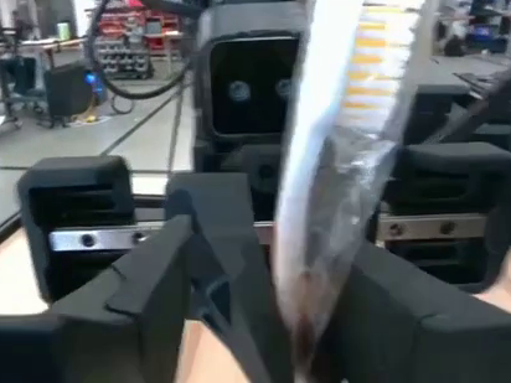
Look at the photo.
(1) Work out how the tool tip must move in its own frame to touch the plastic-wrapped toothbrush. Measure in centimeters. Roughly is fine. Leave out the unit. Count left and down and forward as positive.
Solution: (-2, -5, -3)
